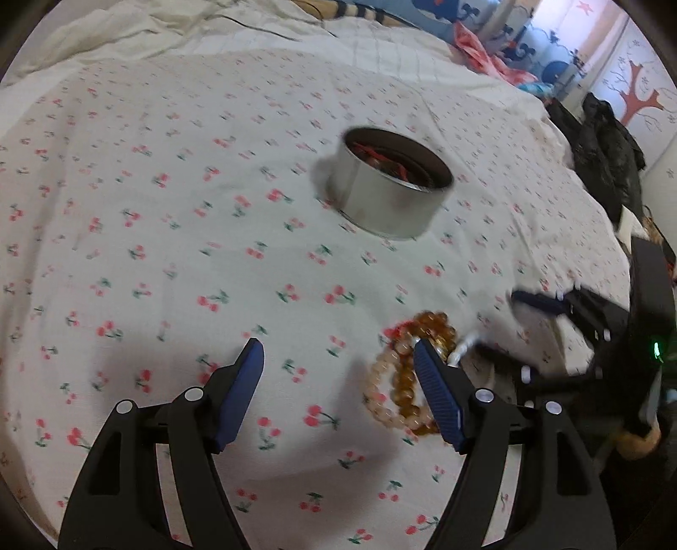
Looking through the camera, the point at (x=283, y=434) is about 11 centimetres away.
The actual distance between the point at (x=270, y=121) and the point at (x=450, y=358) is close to 26 centimetres.
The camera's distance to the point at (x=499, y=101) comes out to 53 centimetres.
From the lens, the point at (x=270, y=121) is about 22 centimetres away.
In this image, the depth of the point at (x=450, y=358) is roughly 15 centimetres.
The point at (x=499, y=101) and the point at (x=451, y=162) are 56 centimetres apart.
